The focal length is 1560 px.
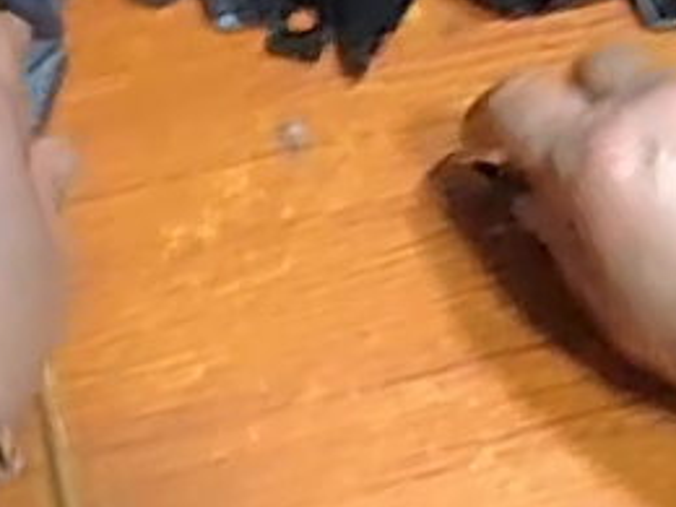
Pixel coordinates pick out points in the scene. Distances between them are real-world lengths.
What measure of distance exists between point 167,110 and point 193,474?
12.3 centimetres

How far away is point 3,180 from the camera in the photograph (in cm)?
36.9

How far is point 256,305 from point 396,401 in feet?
0.163

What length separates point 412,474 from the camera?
0.427 m

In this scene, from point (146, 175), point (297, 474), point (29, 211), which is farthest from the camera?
point (146, 175)

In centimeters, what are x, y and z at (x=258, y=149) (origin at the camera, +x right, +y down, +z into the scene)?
(-2.4, -3.2, 48.1)

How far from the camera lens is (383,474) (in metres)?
0.427

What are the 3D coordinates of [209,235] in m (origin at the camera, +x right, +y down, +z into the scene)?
(-0.038, -0.005, 0.462)

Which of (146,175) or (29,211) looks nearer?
(29,211)

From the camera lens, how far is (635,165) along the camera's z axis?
0.374 m

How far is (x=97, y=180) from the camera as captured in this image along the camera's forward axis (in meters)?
0.470

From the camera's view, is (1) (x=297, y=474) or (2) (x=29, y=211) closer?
(2) (x=29, y=211)

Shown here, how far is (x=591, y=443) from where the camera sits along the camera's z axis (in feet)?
1.413

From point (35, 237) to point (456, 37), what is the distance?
0.183m

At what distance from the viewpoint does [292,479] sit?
1.394 ft

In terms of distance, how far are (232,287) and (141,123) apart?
0.066 meters

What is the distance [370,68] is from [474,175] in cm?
5.0

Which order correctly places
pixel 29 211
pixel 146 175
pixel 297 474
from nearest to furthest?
pixel 29 211 → pixel 297 474 → pixel 146 175

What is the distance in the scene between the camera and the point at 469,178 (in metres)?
0.478

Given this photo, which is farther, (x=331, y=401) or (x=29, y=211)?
(x=331, y=401)

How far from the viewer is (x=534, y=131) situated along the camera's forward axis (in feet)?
1.317

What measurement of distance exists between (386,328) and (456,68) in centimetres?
9.7

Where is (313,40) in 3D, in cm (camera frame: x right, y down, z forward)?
(-0.8, -6.9, 50.2)
